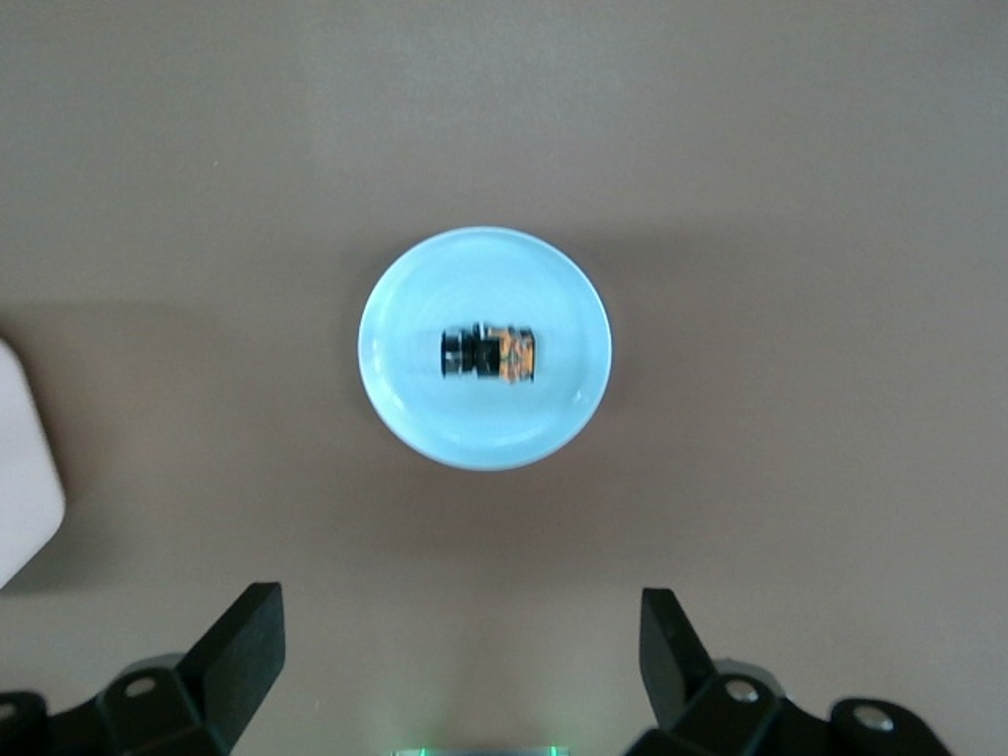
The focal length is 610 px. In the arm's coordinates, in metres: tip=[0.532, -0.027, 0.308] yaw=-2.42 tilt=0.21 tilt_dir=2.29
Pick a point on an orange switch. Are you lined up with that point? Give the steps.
Orange switch: at (492, 355)
Spot straight below the gripper: (489, 333)
Offset right in the image ≈ 0.002 m
Offset up in the image ≈ -0.014 m
Image right, in the arm's axes = (cos(yaw), sin(yaw)) = (cos(-2.42), sin(-2.42)) = (-0.751, -0.661)
Image up, in the arm's axes = (-sin(yaw), cos(yaw)) = (0.661, -0.751)
Move = offset right * image right + offset up * image up = 0.002 * (-0.751, -0.661) + (-0.014) * (0.661, -0.751) = (-0.011, 0.009) m
Target = tip + move = (0.532, -0.027) + (-0.011, 0.009) = (0.521, -0.018) m
Distance to move = sqrt((-0.011)^2 + 0.009^2) = 0.014 m
Lined up (within 0.02 m)? 0.014 < 0.02, so yes
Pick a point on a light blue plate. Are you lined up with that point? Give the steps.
Light blue plate: at (410, 301)
Spot straight below the gripper: (489, 333)
Offset right in the image ≈ -0.058 m
Offset up in the image ≈ 0.019 m
Image right, in the arm's axes = (cos(yaw), sin(yaw)) = (cos(-2.42), sin(-2.42)) = (-0.751, -0.661)
Image up, in the arm's axes = (-sin(yaw), cos(yaw)) = (0.661, -0.751)
Move = offset right * image right + offset up * image up = -0.058 * (-0.751, -0.661) + 0.019 * (0.661, -0.751) = (0.056, 0.024) m
Target = tip + move = (0.532, -0.027) + (0.056, 0.024) = (0.588, -0.003) m
Distance to move = sqrt(0.056^2 + 0.024^2) = 0.061 m
Lined up (within 0.02 m)? 0.061 >= 0.02, so no
